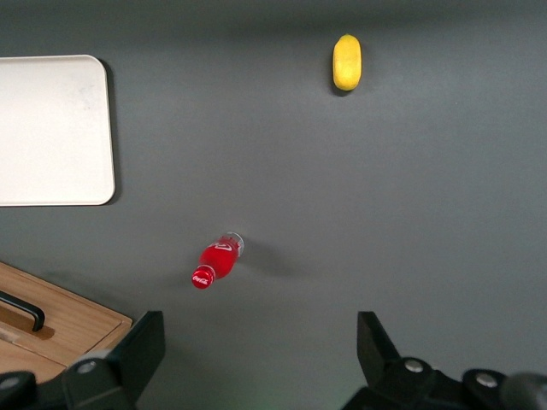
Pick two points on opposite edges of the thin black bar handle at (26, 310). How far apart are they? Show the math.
Real size ≈ 8.0 cm
Endpoints: (9, 294), (43, 326)
Size in pixels = √((43 - 9)² + (326 - 294)²) = 47 px
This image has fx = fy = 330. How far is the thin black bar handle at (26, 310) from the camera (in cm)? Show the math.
Depth = focal length · real size / size in pixels = 330 · 8.0 / 47 = 56.2 cm
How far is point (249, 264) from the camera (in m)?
0.626
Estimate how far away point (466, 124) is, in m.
0.584
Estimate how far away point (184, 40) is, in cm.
57.7
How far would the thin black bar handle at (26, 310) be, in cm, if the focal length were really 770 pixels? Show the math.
Depth = focal length · real size / size in pixels = 770 · 8.0 / 47 = 131.1 cm
